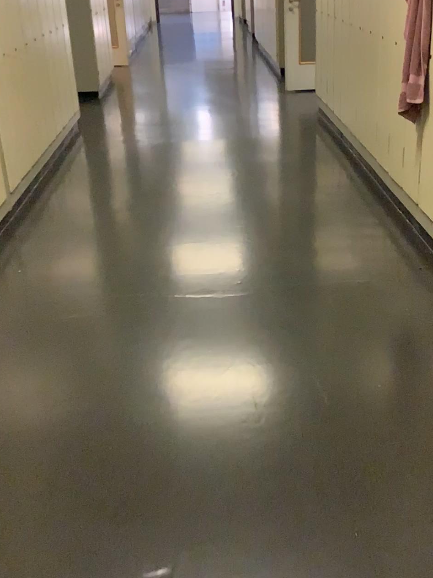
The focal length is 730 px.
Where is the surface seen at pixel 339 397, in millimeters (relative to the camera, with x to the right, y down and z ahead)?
(434, 384, 2576)

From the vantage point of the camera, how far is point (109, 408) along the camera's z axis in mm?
2608

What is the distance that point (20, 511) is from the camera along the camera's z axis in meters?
2.16

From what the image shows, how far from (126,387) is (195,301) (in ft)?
2.44

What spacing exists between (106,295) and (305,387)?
1220mm

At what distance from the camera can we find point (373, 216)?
169 inches

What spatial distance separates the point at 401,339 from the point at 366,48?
251cm

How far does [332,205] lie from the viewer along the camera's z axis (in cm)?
448

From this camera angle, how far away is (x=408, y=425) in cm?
240

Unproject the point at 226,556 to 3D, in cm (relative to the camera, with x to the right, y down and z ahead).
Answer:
(3, 69, 193)

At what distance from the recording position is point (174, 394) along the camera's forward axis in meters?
2.67

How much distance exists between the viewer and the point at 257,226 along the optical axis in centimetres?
424

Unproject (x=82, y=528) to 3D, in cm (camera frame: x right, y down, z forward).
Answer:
(-37, 66, 208)

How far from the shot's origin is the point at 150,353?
9.67ft

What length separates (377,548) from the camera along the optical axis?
1.92 metres
